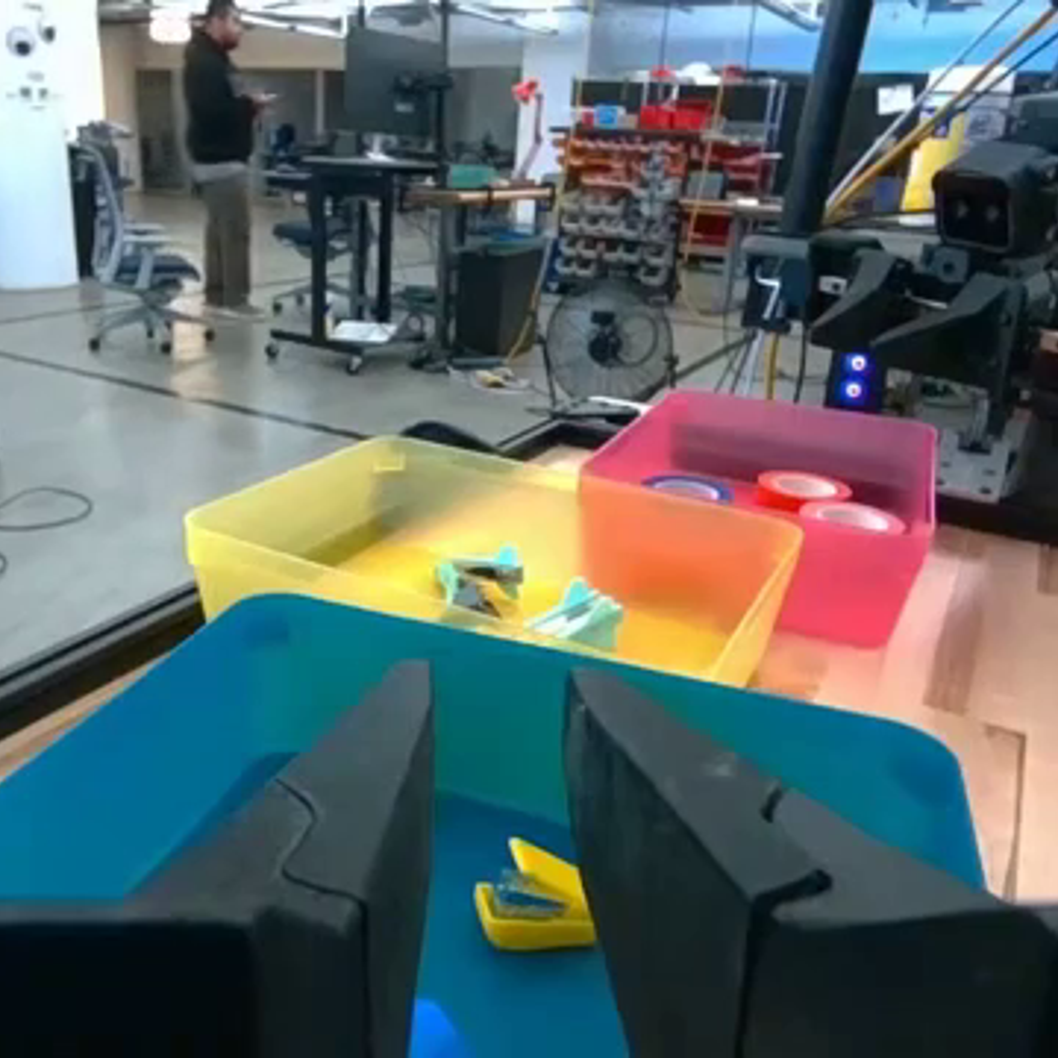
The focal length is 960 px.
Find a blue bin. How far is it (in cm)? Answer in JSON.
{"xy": [166, 759], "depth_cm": 33.4}
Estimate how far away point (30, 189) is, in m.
5.227
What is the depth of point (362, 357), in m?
4.902
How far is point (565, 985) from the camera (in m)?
0.304
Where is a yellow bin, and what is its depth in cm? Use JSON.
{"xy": [342, 530], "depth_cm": 56.8}
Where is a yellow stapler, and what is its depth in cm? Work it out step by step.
Position in the image: (533, 909)
Endpoints: (525, 843), (539, 951)
Apparent size = √((539 - 525)² + (951 - 843)²) = 109 px
Real size ≈ 3.5 cm
Depth = focal length · real size / apparent size = 960 · 3.5 / 109 = 30.8 cm
